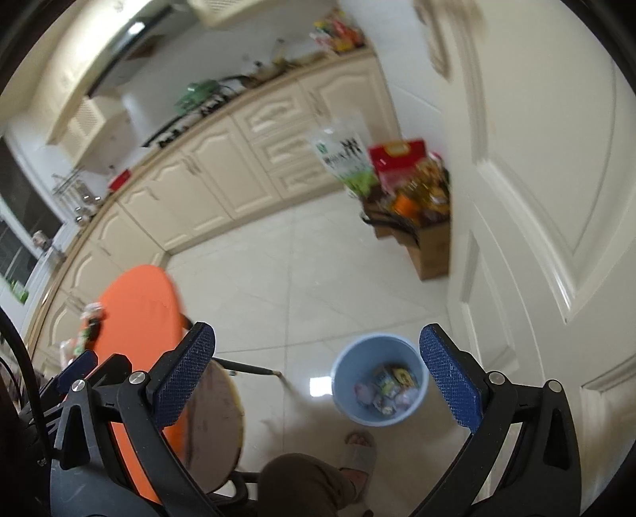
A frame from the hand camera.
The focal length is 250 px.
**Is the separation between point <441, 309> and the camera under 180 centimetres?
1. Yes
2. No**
1. Yes

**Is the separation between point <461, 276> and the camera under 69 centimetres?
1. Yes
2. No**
1. Yes

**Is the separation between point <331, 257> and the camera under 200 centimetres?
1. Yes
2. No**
1. Yes

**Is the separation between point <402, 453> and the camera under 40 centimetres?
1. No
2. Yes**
1. No

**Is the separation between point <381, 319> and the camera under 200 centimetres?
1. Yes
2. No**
1. Yes

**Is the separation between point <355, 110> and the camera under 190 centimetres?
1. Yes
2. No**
1. Yes

